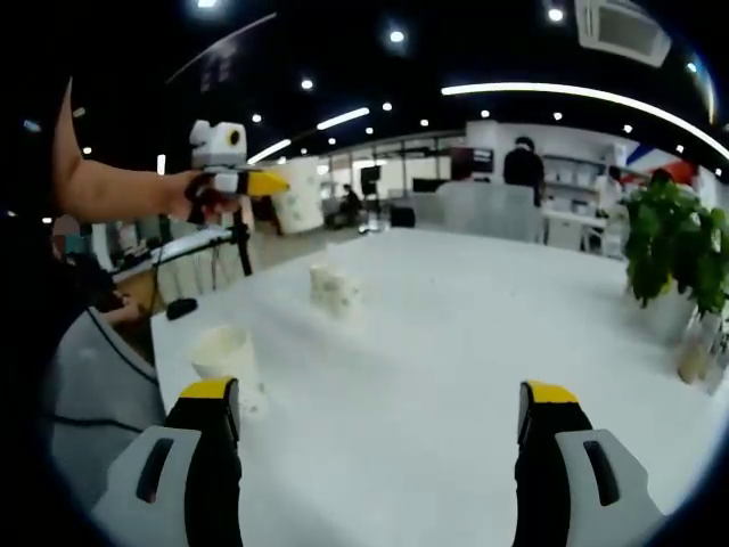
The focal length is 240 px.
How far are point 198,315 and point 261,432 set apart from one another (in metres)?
0.399

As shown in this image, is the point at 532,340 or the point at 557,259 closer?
the point at 532,340

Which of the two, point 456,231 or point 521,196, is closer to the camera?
point 521,196

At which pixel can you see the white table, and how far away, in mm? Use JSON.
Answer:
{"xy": [456, 342], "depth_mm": 342}

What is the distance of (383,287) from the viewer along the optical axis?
55.4 cm

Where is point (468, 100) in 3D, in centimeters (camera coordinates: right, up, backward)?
(178.8, 342.3, -351.2)

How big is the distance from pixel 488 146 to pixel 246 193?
534.1 centimetres

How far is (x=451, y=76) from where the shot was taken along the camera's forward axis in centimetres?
266.6

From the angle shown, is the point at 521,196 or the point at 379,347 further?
the point at 521,196

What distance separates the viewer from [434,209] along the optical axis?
2240 millimetres

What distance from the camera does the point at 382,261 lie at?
0.750 m

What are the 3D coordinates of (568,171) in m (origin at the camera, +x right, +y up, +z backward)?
(3.695, 2.031, -3.199)

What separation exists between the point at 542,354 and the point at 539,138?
203.09 inches

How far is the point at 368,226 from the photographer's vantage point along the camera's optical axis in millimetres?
5573

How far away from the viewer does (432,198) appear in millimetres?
2227

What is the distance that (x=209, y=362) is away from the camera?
19.5cm

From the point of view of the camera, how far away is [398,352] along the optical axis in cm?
33.1

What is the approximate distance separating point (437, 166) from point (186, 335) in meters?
5.783
